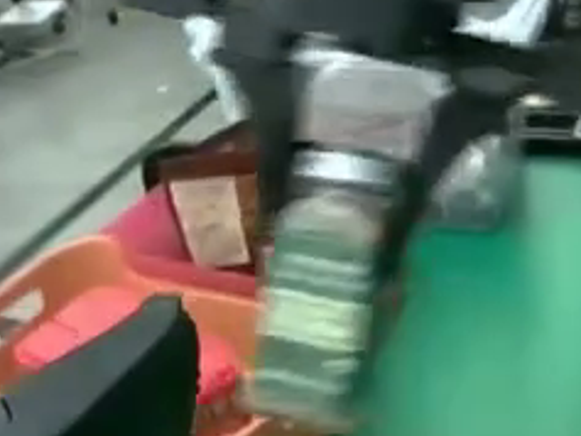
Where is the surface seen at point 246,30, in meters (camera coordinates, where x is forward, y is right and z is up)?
(0.270, -0.014, 0.063)

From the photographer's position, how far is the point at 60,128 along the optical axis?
3.753 m

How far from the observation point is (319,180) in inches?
10.59

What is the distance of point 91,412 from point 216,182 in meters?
0.461

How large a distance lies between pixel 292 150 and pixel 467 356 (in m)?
0.289

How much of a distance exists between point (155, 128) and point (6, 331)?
3.134m

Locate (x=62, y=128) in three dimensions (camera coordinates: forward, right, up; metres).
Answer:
(3.748, -1.037, 0.413)

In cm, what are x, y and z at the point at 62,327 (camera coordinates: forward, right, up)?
(45.3, -12.4, -6.0)

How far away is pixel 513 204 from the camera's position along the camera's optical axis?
683 millimetres

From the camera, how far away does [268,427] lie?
1.234ft

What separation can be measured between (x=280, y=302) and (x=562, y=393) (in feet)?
0.880

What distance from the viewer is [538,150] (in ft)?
2.524

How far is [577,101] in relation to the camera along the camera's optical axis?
0.255 m

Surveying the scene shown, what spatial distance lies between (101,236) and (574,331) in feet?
1.067

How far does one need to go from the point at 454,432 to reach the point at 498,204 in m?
0.245

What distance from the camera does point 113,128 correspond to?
3654mm

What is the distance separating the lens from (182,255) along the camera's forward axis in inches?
22.84

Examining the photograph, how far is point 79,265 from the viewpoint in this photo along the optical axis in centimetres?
54.3
